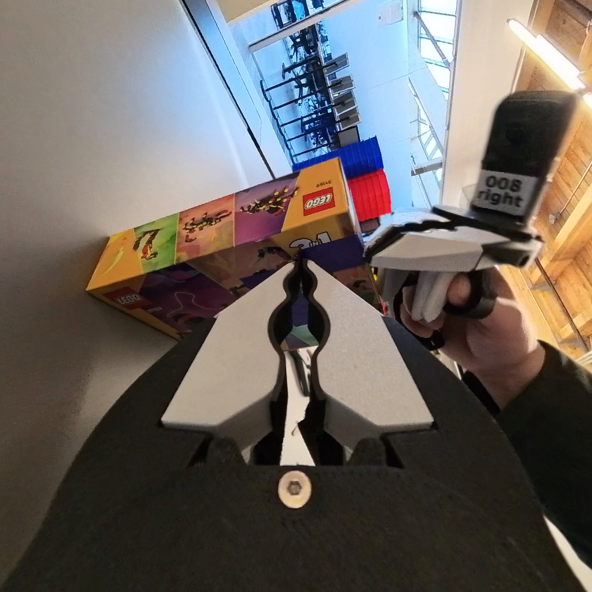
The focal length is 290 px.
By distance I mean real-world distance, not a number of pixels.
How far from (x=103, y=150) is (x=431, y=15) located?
4.872 meters

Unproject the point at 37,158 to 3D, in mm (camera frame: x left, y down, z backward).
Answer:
(141, -75, -159)

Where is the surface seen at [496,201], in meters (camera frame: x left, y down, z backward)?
(-0.160, -0.075, -0.223)

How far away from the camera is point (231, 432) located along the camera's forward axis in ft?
0.219

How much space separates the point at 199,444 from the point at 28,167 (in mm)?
181

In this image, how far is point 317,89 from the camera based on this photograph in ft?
13.112

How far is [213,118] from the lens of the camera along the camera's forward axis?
37.6cm

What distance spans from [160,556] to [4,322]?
0.471 feet

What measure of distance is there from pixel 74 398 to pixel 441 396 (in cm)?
17.5

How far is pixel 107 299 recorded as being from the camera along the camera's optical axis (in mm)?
176

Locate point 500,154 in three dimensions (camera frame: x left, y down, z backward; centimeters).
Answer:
(-14.9, -10.3, -20.3)

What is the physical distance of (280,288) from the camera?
11.1 cm

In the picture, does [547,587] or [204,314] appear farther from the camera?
[204,314]

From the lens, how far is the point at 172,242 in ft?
0.535

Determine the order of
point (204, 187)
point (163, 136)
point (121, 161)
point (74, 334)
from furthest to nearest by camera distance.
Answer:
point (204, 187)
point (163, 136)
point (121, 161)
point (74, 334)

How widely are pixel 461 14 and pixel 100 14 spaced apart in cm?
466.0

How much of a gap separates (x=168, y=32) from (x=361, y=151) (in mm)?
4209

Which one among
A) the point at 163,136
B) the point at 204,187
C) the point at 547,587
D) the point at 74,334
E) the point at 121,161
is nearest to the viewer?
the point at 547,587

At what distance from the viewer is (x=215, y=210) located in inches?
6.45

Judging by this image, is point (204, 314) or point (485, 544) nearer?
point (485, 544)

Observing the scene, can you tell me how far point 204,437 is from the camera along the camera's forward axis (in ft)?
0.209

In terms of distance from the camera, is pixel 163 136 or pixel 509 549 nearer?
pixel 509 549

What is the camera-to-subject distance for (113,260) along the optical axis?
0.578 feet
